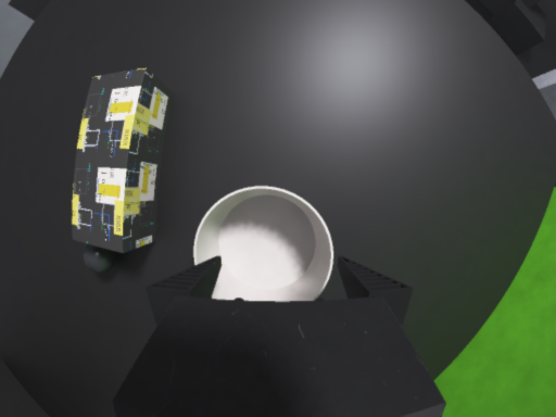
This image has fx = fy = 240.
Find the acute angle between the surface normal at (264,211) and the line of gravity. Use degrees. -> 0
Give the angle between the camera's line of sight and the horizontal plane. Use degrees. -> 86
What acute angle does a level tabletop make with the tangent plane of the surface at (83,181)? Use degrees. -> 0
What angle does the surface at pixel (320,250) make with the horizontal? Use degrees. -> 83
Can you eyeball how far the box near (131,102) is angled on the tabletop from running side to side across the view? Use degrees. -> 84
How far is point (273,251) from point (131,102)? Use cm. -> 20
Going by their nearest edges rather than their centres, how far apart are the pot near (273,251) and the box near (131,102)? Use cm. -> 7
